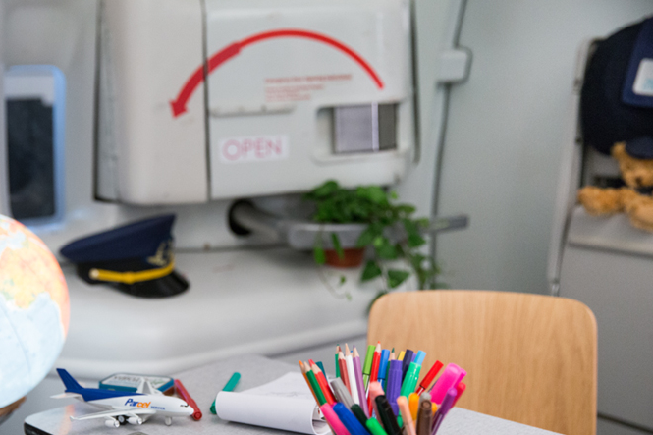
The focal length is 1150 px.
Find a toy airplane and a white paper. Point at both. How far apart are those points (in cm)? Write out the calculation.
Toy airplane: at (124, 404), depth: about 133.0 cm
White paper: at (275, 407), depth: about 128.7 cm
Gap across the image: about 17.5 cm
Depth gap = 133.0 - 128.7 = 4.3 cm
Distance = sqrt(gap across the image^2 + depth gap^2) = sqrt(17.5^2 + 4.3^2) = 18.0 cm
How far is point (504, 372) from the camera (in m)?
1.598
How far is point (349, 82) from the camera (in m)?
2.198
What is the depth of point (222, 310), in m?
2.036
